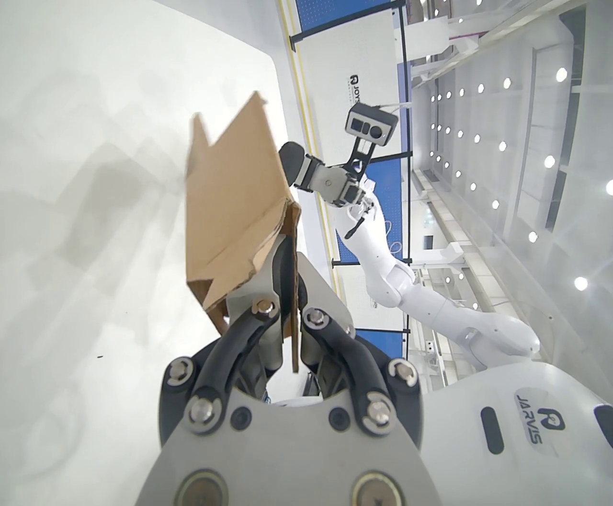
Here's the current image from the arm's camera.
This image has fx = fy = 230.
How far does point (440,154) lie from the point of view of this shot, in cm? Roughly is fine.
roughly 573 cm

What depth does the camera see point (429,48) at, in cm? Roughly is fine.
roughly 347 cm

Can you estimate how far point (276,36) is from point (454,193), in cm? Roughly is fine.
roughly 546 cm

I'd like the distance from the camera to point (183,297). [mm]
roughly 292 mm

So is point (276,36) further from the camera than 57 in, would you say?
yes

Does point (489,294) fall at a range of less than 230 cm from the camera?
no

